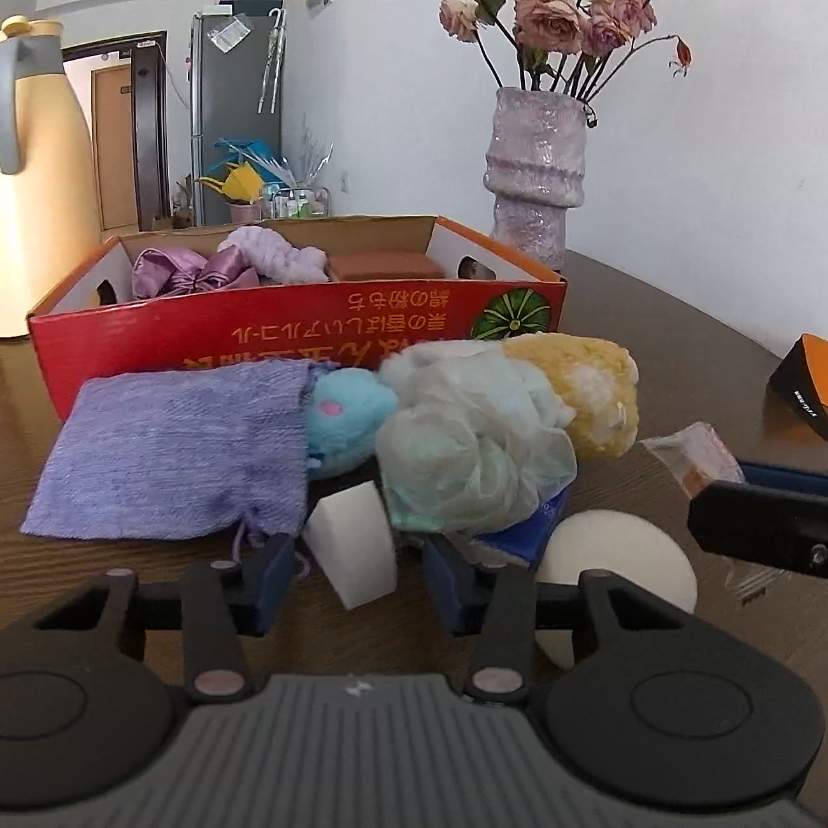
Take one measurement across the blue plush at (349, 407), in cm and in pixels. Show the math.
Real span ≈ 4.6 cm
Endpoints: (348, 368), (353, 470)
Apparent span = √((353 − 348)² + (470 − 368)²) = 102 px
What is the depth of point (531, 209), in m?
0.524
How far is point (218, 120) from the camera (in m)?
2.320
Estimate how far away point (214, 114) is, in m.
2.291
